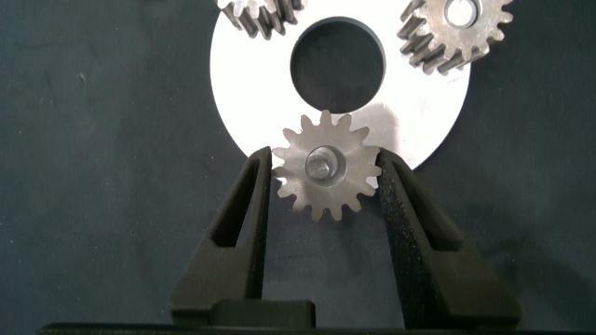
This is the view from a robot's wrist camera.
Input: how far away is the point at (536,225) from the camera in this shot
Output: 17.2 centimeters
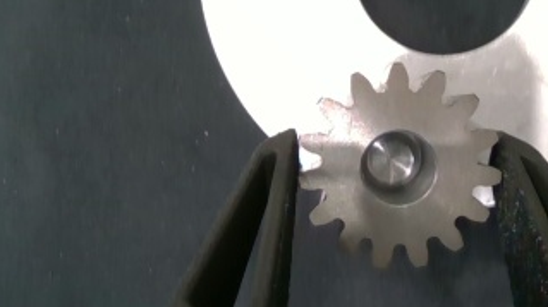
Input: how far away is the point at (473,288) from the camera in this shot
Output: 16.4 centimeters
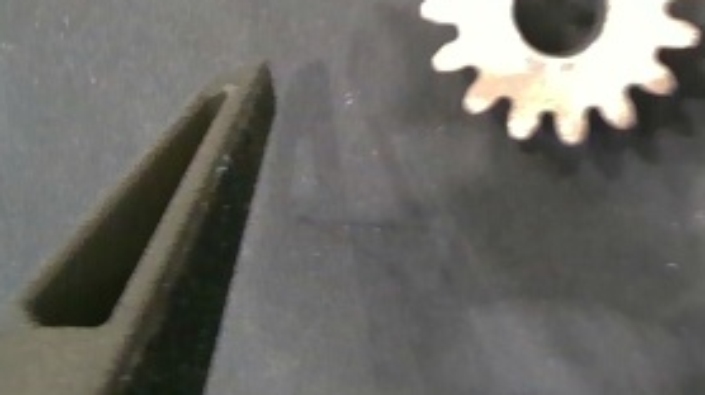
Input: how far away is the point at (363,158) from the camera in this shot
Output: 15.6 centimeters
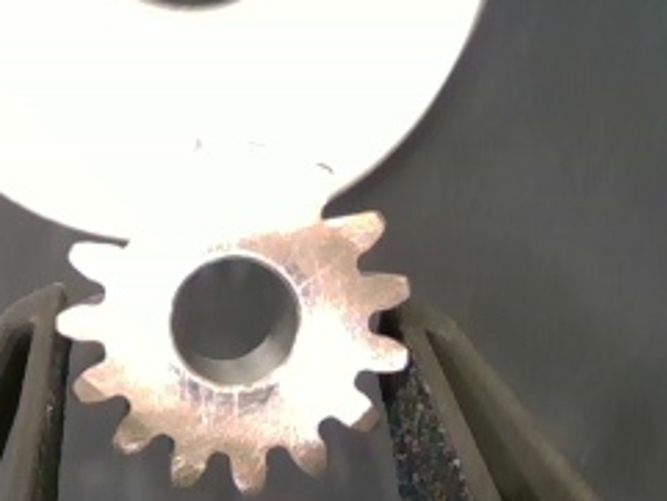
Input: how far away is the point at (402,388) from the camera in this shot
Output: 11.3 centimeters
